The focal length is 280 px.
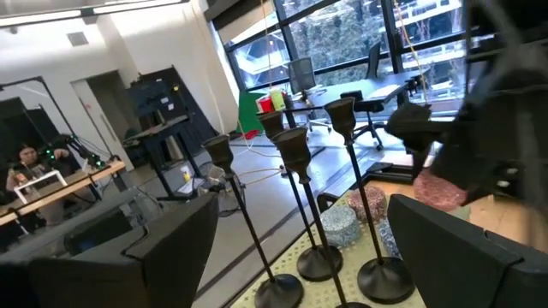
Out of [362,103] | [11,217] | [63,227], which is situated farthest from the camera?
[63,227]

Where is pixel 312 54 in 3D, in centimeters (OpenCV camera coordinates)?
(50.6, -142.5, 384.6)

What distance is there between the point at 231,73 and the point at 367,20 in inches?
97.79

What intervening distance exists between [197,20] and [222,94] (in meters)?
1.25

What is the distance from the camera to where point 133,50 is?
4265mm

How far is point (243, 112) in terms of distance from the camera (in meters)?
4.90

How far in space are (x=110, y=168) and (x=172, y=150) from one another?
1.49m

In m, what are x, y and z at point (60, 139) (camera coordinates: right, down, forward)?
(-2.387, -0.195, 3.026)

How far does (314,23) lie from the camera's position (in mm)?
3675

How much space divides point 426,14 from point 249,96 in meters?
2.75

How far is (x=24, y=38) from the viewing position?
12.833ft

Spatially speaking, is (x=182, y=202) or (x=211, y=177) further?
(x=182, y=202)

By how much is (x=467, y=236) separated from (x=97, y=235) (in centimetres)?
305.3

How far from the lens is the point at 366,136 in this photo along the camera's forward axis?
347.4 cm

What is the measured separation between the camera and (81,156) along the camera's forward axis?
3.12 m

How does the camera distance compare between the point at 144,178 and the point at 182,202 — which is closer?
the point at 182,202

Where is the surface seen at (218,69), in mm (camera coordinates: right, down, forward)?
(-1012, -1524, 4843)

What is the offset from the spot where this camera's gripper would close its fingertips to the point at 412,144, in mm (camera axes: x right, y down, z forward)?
(161, -35, 239)

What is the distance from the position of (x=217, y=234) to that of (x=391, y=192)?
2121 mm

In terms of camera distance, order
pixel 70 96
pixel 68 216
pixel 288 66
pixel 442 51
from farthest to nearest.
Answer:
1. pixel 70 96
2. pixel 288 66
3. pixel 442 51
4. pixel 68 216

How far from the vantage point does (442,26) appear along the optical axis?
298.2cm

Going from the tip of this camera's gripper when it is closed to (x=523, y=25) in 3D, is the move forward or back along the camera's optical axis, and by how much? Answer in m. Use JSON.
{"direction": "forward", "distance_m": 0.109}

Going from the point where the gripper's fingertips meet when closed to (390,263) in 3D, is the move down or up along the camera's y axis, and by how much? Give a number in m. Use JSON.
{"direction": "down", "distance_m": 0.118}

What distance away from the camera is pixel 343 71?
12.161ft

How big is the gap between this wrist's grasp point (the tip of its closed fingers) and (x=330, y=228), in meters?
0.34

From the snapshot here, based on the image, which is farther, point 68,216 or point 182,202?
point 182,202

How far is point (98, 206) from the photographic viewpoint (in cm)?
275.9
